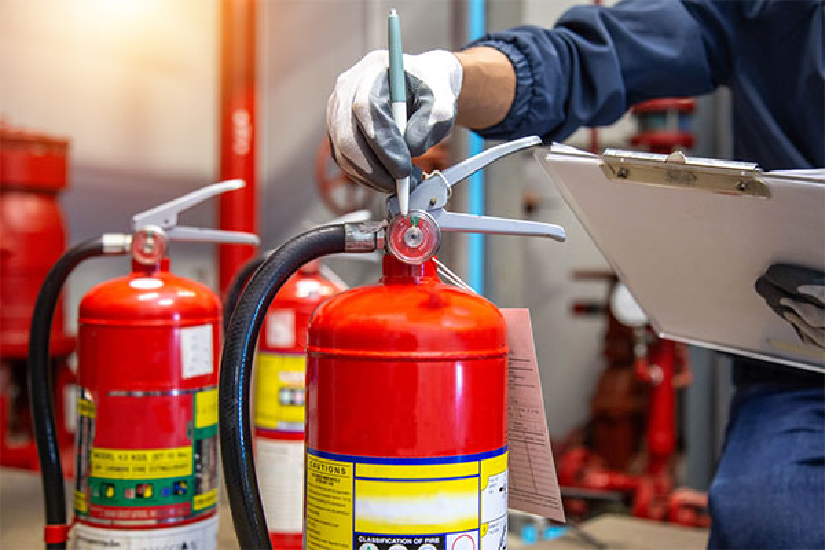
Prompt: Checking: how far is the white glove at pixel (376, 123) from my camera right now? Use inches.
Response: roughly 32.7 in

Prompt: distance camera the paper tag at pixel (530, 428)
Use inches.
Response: roughly 35.1 in

